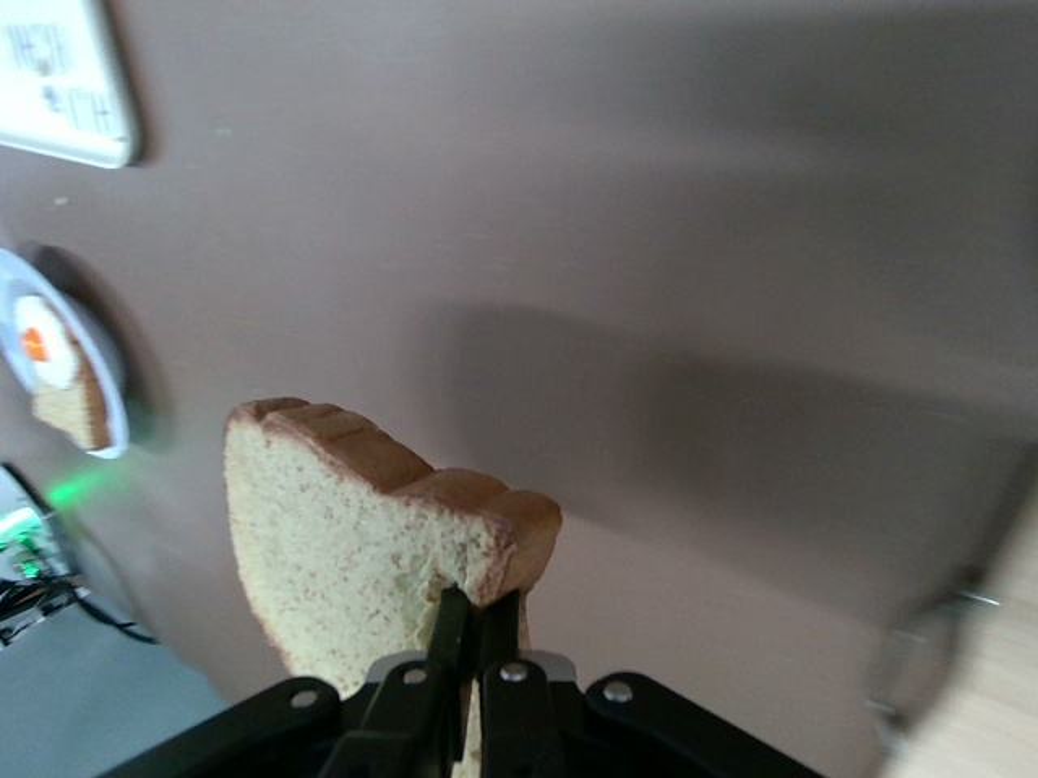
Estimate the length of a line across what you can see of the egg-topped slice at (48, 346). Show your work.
Real size: about 8.8 cm
Edges: (24, 297), (68, 386)
Size in pixels = sqrt((68 - 24)^2 + (386 - 297)^2) = 99 px
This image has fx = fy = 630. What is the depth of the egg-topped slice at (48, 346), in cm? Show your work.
Depth = focal length * real size / size in pixels = 630 * 8.8 / 99 = 56.0 cm
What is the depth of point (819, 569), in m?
0.280
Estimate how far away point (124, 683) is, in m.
1.038
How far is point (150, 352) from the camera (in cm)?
54.8
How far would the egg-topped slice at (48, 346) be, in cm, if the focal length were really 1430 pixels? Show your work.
Depth = focal length * real size / size in pixels = 1430 * 8.8 / 99 = 127.1 cm
